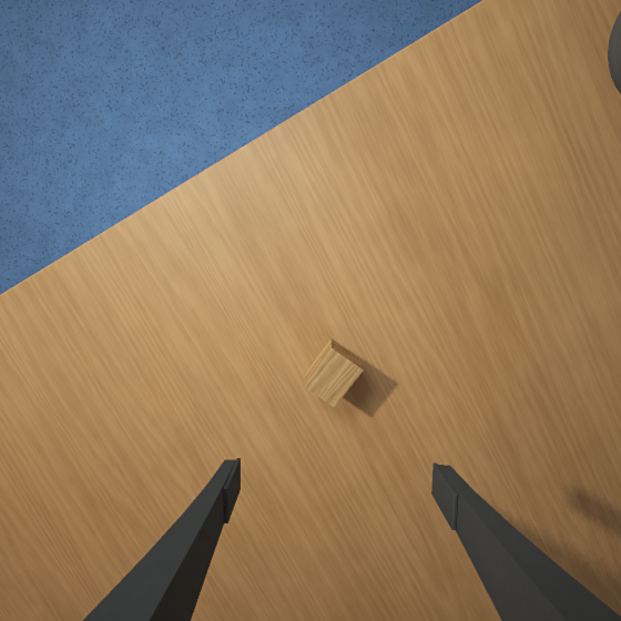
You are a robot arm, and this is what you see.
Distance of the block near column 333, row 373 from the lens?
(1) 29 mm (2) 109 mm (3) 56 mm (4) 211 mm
4
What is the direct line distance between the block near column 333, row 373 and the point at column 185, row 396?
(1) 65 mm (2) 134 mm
2
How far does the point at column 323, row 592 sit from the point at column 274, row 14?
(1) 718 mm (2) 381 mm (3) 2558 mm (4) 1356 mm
4
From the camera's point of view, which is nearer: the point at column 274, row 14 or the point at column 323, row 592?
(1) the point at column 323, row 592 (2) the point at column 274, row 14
1
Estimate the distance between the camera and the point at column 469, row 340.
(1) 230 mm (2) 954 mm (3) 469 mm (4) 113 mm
1
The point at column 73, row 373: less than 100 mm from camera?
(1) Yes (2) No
2
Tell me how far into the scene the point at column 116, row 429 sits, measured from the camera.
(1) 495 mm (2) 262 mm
2
